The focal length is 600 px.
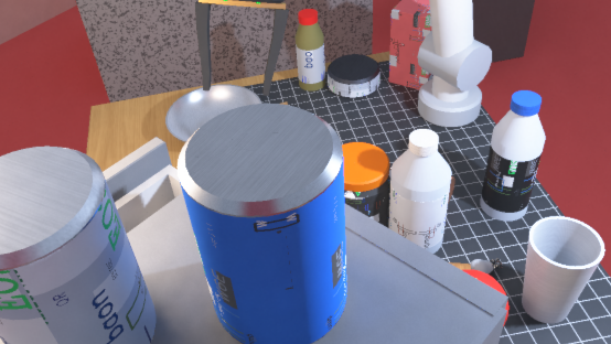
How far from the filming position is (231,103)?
3.163 feet

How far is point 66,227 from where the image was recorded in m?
0.24

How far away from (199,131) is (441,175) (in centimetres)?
43.2

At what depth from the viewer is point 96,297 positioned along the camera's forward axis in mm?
261

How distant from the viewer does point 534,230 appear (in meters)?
0.62

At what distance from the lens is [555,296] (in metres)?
0.62

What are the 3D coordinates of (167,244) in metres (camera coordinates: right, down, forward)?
(-0.087, 0.045, 0.371)

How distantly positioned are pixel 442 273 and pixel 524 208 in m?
0.46

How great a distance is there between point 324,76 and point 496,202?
36.9 cm

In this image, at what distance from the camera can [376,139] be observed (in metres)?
0.90

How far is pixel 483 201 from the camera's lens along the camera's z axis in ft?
2.54

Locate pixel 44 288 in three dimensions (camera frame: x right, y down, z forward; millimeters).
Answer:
(-107, 48, 240)

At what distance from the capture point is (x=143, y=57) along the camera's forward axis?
1195 millimetres

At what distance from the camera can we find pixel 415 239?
0.71 metres

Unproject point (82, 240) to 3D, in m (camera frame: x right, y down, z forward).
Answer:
(-0.092, 0.028, 0.242)
